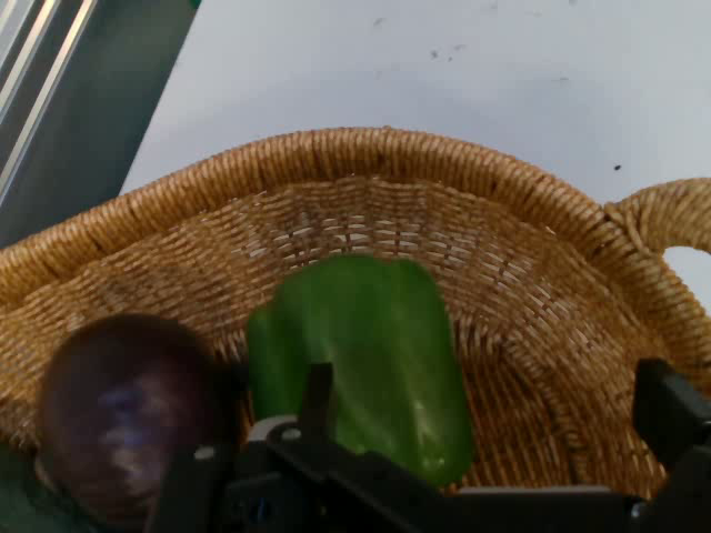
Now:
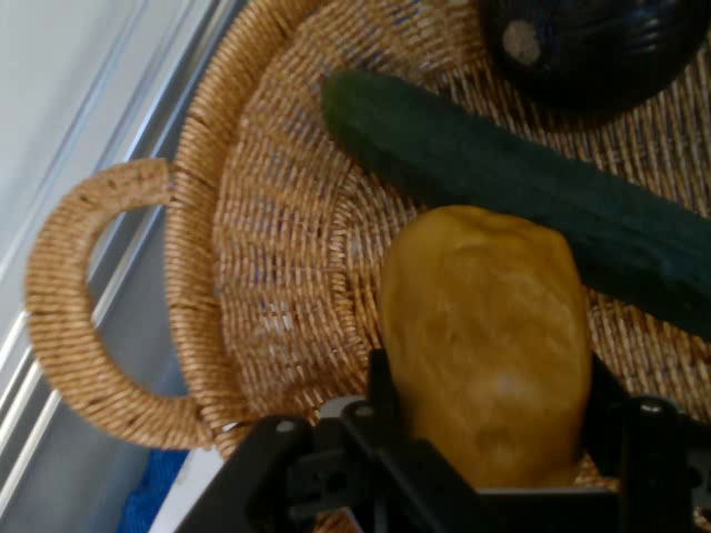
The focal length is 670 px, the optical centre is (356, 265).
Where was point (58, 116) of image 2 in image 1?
out of view
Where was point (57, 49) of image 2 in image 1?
out of view
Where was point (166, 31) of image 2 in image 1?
out of view
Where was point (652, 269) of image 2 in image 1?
out of view
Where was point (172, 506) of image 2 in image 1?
out of view
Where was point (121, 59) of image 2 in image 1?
out of view
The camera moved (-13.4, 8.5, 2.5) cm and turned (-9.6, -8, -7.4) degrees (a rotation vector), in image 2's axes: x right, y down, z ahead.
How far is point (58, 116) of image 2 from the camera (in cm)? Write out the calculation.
Same point in image 1: out of view, so can't triangulate
Depth by eye ~ 40.3 cm
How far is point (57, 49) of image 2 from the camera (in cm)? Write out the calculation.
Same point in image 1: out of view, so can't triangulate
Depth by eye ~ 40.6 cm
